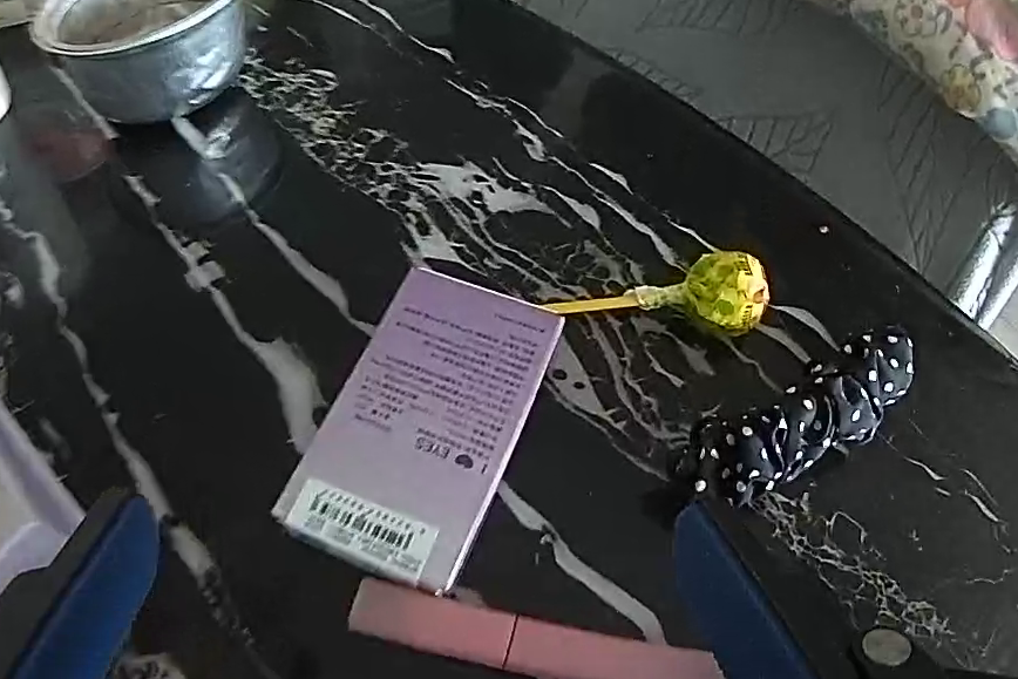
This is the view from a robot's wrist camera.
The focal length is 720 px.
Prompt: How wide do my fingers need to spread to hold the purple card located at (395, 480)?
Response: 4.9 cm

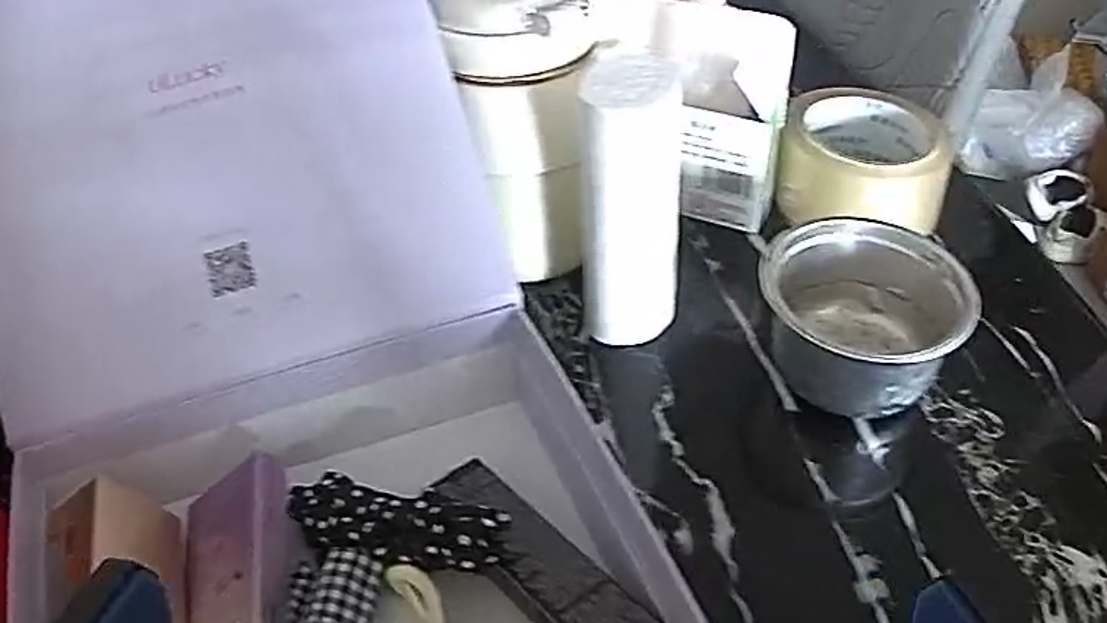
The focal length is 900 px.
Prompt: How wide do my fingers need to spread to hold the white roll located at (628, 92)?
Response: 4.2 cm

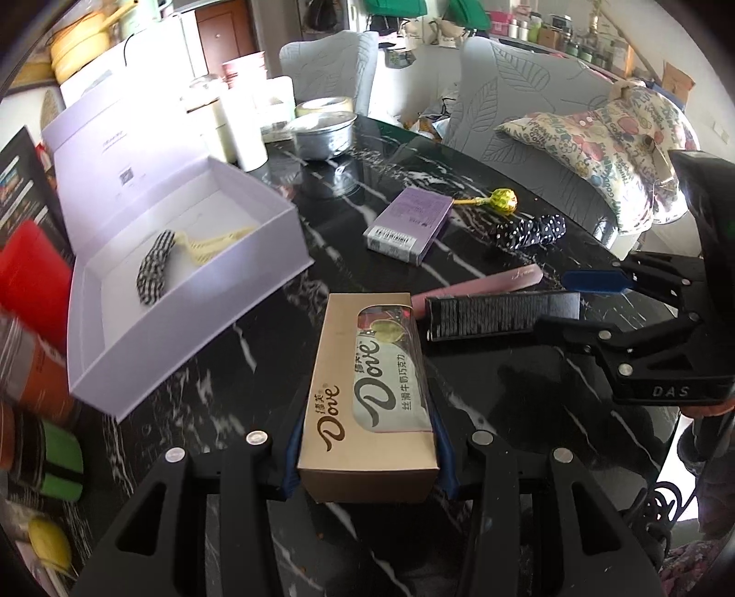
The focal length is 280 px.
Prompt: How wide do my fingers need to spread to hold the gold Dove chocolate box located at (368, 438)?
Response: 4.1 cm

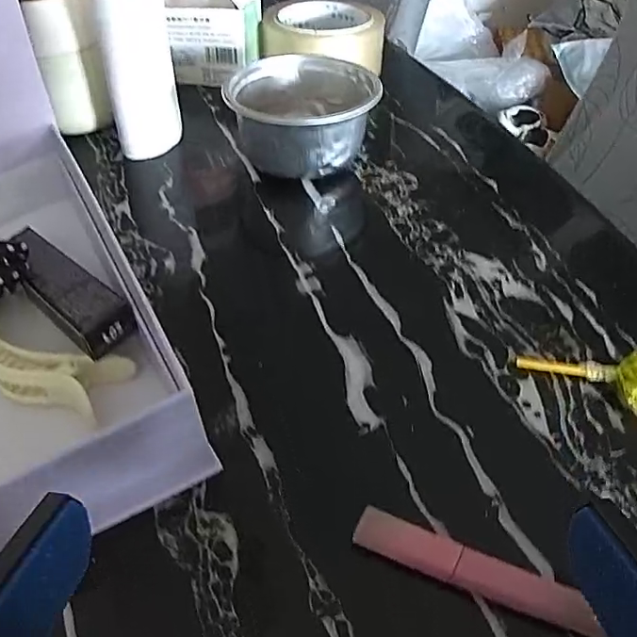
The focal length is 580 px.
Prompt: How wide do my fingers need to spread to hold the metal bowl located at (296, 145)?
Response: 7.5 cm

